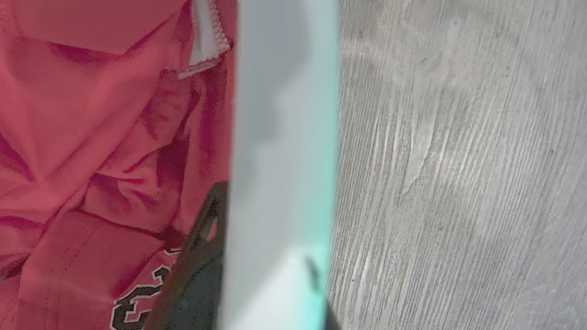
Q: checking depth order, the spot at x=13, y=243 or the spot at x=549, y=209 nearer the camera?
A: The closer one is the spot at x=13, y=243.
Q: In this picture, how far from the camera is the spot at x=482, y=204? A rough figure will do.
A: Its depth is about 13 inches.
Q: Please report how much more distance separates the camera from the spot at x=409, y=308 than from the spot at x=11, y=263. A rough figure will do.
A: Approximately 7 inches.
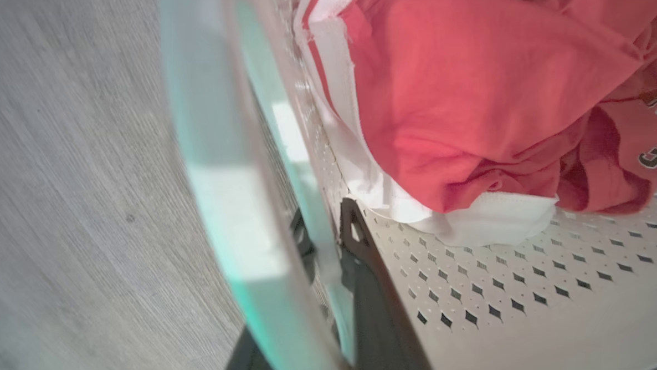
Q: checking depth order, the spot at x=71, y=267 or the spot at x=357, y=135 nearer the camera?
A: The closer one is the spot at x=357, y=135.
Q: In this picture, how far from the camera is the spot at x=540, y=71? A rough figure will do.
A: Its depth is about 5 inches.
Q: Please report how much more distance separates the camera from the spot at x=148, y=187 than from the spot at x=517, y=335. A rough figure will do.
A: Approximately 6 inches.
